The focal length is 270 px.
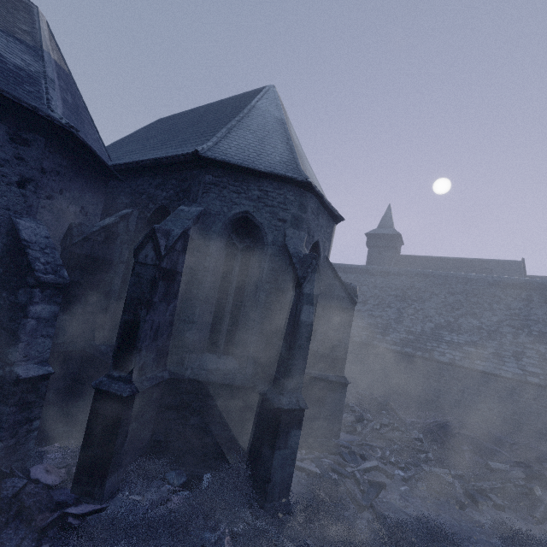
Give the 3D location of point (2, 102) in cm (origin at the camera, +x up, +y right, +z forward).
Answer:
(339, -535, 541)

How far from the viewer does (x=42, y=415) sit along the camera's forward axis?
6.46m

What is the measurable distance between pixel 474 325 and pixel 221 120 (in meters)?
17.9

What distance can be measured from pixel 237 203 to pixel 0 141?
4803mm

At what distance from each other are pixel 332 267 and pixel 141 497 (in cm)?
741

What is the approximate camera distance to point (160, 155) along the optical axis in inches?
300

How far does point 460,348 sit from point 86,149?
19.0 m

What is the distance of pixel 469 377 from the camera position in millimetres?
14500

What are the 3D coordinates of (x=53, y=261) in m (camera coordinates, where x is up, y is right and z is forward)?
(0.26, -4.69, 5.83)

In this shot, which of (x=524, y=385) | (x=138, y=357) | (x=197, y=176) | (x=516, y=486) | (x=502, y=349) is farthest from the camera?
(x=502, y=349)

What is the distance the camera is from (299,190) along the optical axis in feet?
23.4

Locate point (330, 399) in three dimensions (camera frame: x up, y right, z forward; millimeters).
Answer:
(-3950, 1781, 8570)

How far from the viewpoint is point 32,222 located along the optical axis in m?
5.97

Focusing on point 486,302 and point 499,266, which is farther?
point 499,266

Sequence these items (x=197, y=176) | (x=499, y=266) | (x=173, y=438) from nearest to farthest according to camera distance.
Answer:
(x=173, y=438) < (x=197, y=176) < (x=499, y=266)

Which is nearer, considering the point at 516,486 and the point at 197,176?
the point at 197,176

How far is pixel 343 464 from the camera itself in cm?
780

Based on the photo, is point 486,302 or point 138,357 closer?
point 138,357

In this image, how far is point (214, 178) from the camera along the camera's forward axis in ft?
22.2

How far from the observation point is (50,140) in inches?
243

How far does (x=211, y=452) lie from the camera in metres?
6.07

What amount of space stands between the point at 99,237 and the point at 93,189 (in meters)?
2.02

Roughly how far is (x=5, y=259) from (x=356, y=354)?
17131 mm
